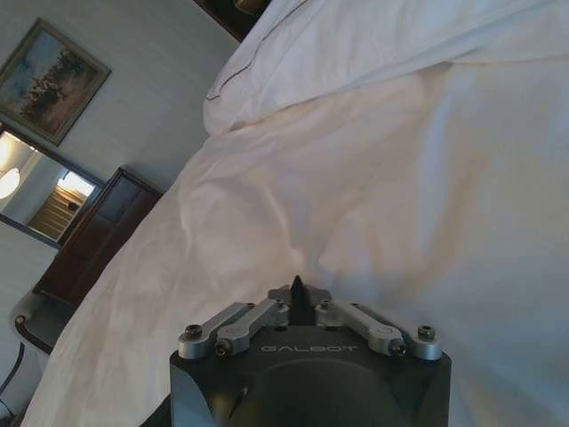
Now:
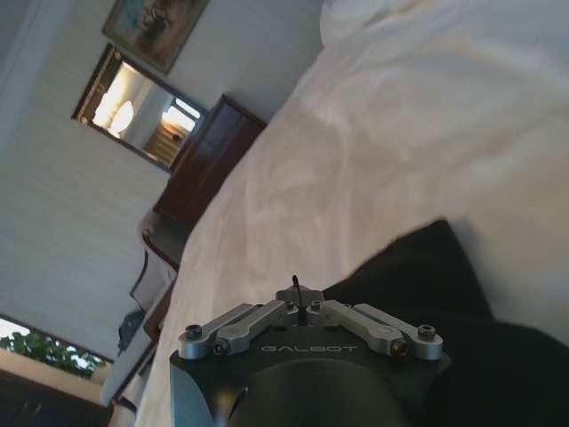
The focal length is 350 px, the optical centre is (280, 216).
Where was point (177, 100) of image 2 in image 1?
[70, 171]
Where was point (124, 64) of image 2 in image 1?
[7, 134]
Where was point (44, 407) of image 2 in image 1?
out of view
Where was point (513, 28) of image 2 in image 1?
[287, 179]
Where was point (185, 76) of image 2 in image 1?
[79, 148]
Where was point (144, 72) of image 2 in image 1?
[31, 142]
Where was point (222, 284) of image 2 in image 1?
[65, 403]
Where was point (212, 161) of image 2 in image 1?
[107, 235]
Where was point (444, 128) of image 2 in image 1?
[237, 262]
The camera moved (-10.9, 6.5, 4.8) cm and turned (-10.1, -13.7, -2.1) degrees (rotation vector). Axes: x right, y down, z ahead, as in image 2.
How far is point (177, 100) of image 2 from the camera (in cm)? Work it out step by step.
Match in image 1: (70, 171)
Lens distortion: small
With the camera's turn undone = (70, 171) rotated by (10.1, 13.7, 2.1) degrees = (168, 108)
Parallax in x = 168 - 177 = -9 px, too small to triangulate
Depth by eye ~ 312.6 cm
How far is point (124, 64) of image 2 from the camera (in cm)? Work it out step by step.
Match in image 1: (7, 134)
Lens distortion: small
With the camera's turn undone = (7, 134) rotated by (10.1, 13.7, 2.1) degrees = (115, 74)
Parallax in y = 74 - 64 = 10 px
Pixels from centre = 74 - 216 = -142 px
Depth = (focal length * move down - pixels from centre * move ahead) / parallax = (350 * 6.5 - (-142) * 4.8) / 10 = (2275 - (-681.6)) / 10 = 2956.6 / 10 = 295.7 cm
